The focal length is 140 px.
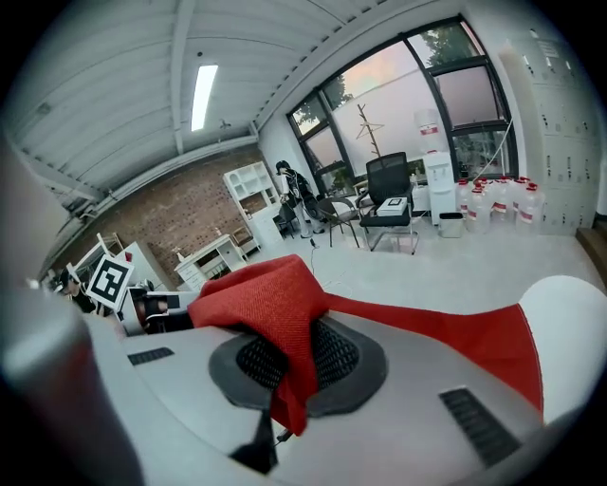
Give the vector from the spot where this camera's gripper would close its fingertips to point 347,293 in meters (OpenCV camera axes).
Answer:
(0.381, 0.437, 1.110)

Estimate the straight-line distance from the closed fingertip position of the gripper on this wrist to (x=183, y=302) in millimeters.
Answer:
174

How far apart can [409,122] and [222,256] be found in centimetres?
389.6

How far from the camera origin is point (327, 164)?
2.736 m

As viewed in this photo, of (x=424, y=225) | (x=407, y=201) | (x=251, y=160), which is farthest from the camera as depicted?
(x=251, y=160)

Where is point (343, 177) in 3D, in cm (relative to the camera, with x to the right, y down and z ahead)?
(74.5, -120.9, 265.3)

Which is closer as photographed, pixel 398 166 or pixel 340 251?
pixel 398 166

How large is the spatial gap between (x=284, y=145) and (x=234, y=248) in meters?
2.439

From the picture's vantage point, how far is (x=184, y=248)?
2.506 m

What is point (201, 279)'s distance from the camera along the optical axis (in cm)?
225.6

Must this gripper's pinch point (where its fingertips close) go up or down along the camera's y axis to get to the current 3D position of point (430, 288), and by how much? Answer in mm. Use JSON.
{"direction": "down", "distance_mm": 325}

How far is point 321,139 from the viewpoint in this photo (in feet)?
8.159

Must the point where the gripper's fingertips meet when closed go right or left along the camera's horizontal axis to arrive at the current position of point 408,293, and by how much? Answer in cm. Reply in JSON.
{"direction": "right", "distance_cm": 80.2}

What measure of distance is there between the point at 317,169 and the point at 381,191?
6.417ft

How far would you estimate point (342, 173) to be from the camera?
260.7 centimetres

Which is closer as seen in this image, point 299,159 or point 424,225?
point 424,225

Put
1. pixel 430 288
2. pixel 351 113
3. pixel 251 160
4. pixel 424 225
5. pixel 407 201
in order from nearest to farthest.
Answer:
pixel 430 288 < pixel 407 201 < pixel 424 225 < pixel 351 113 < pixel 251 160

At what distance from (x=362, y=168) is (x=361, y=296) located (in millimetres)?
2148

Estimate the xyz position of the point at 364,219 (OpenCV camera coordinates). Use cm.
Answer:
(60.5, -20.2, 141.1)

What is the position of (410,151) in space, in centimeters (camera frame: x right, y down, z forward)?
(149.2, -126.0, 159.7)

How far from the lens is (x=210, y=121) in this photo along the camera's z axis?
1.941m

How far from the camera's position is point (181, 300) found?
0.155 m

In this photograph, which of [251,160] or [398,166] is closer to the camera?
[398,166]

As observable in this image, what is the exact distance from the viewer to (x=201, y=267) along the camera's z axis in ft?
8.267

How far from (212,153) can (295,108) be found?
6.615 ft

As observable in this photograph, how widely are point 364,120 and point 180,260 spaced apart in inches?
154.85

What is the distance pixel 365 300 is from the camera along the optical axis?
1074 mm
